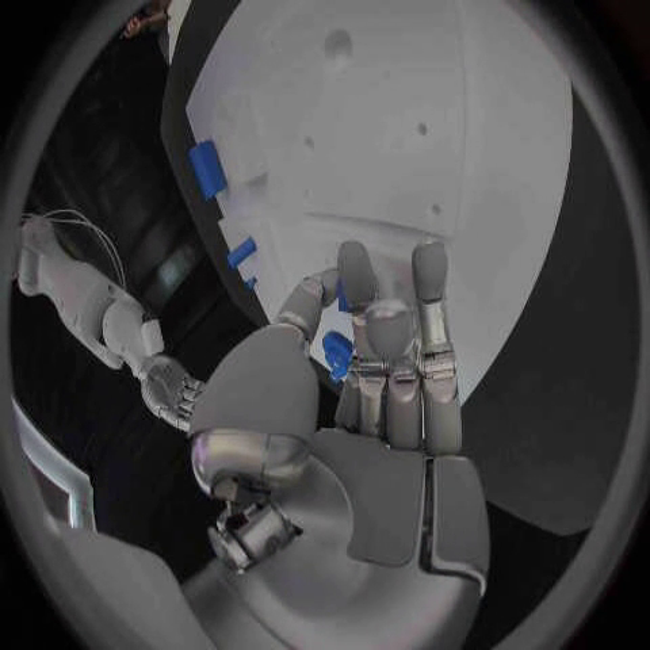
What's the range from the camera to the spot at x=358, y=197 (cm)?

Around 9.8 cm.

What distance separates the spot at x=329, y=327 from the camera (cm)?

23.3 cm, roughly.

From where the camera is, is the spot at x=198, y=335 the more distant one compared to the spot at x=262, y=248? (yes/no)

Yes

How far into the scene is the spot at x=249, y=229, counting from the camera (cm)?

Around 20.7 cm.

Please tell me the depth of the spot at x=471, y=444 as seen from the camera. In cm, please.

Somewhere near 16.7 cm.

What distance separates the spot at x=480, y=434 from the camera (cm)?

It's roughly 14.8 cm from the lens.

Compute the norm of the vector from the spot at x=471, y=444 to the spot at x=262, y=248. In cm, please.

My estimate is 32.7 cm.

